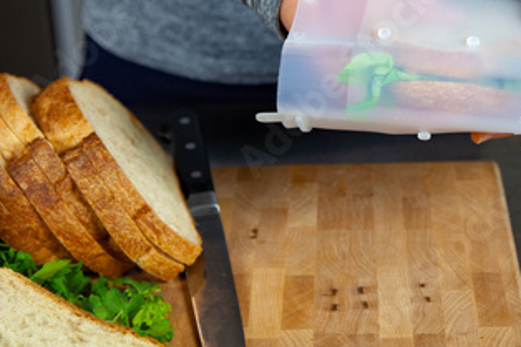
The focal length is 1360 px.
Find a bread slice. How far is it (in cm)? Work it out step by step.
Pixel: (121, 160)
Opposite edges: (53, 82), (199, 251)
Span in pixels = √((199 − 53)² + (251 − 82)²) = 223 px
Physical span ≈ 13.0 cm
Depth = focal length × physical span ÷ span in pixels = 1360 × 13.0 ÷ 223 = 79.3 cm
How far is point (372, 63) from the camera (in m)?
0.68
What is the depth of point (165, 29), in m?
0.93
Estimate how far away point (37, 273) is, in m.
0.74
